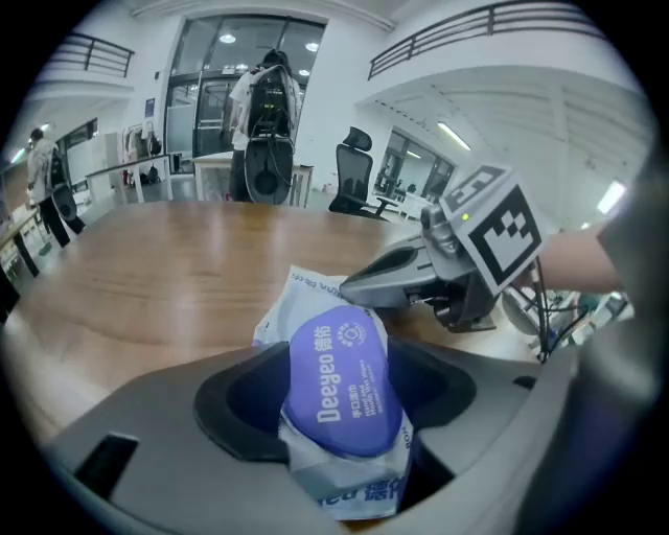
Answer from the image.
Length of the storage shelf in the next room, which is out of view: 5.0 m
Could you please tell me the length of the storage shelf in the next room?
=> 5.0 m
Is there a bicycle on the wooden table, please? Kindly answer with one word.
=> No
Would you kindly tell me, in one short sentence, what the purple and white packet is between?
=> It is between the dark jaws of the gripper at the bottom of the view.
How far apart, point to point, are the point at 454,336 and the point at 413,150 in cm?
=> Somewhere around 529.8 centimeters.
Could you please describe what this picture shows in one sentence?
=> A gripper holds a white and purple pack of Deeyeo wipes at a wooden table while a second gripper with a black-and-white marker touches it, and people wearing backpack-like gear stand in the bright room behind.
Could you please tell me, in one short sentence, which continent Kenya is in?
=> Kenya is in Africa.
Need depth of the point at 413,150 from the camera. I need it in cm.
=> 367.7 centimeters or so.
